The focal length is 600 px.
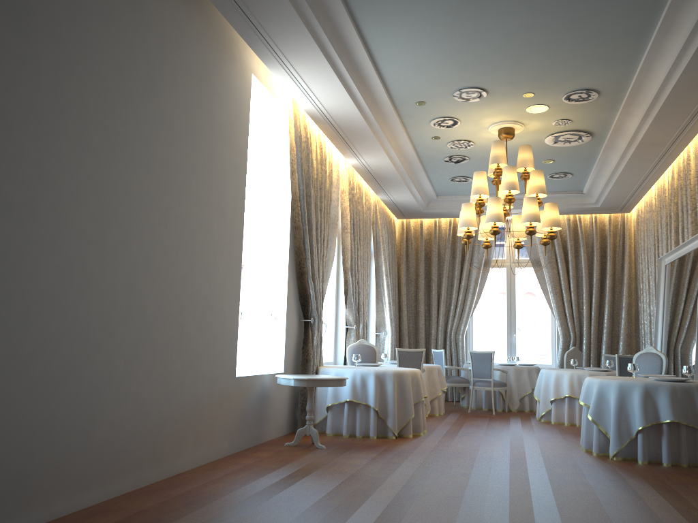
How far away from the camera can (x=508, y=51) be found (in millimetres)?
6534

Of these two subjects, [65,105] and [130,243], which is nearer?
[65,105]

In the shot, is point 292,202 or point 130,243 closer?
point 130,243

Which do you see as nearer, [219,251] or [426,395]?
[219,251]

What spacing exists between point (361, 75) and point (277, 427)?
4.30m

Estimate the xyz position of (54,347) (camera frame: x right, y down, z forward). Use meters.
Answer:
(-1.82, 0.53, 3.73)

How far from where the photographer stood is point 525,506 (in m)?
4.34

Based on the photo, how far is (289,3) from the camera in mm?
5278

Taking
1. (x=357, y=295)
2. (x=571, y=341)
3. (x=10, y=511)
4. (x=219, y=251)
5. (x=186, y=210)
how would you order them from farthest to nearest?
(x=571, y=341) → (x=357, y=295) → (x=219, y=251) → (x=186, y=210) → (x=10, y=511)

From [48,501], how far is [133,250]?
1776 mm

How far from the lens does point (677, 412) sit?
6.16 m

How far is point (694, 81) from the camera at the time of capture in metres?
6.54

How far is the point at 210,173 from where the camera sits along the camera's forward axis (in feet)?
18.7

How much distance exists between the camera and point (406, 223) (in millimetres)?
14065

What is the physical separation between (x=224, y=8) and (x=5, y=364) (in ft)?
11.7

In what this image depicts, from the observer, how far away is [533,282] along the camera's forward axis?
1964cm

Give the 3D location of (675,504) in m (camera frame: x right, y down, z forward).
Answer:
(2.44, 1.83, 4.53)

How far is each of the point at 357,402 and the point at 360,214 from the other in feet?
13.5

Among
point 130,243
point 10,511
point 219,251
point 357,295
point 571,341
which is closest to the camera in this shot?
point 10,511

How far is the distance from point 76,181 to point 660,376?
20.4 ft

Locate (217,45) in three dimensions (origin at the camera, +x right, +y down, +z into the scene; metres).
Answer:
(-1.28, -2.09, 5.86)

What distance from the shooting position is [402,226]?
45.8 feet

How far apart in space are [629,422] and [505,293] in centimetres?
1359
